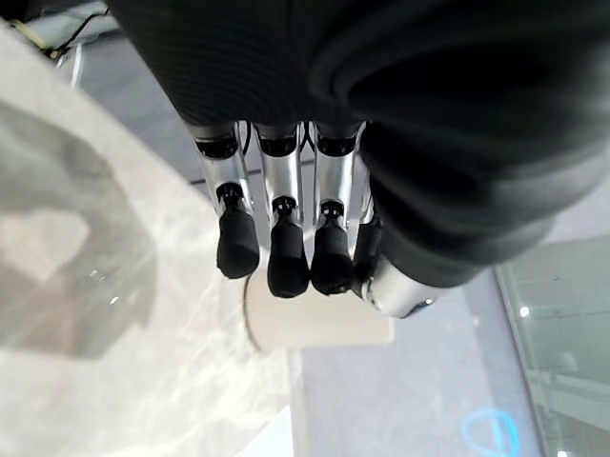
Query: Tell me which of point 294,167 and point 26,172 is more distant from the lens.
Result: point 294,167
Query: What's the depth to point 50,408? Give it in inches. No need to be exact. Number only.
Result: 4
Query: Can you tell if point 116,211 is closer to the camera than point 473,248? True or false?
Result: False.
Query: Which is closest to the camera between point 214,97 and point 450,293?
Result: point 214,97
